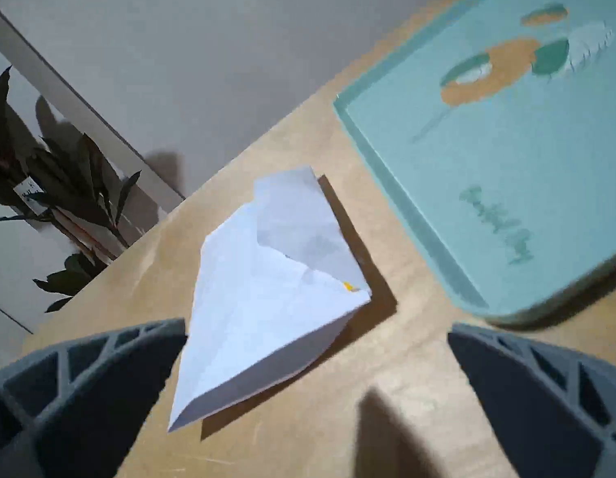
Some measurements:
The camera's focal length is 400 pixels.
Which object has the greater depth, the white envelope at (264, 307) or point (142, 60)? point (142, 60)
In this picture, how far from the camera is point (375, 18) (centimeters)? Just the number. 127.1
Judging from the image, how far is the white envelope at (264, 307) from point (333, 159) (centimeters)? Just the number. 17.7
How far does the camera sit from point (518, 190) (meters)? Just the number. 0.169
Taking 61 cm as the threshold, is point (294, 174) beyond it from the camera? No
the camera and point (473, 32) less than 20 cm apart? No
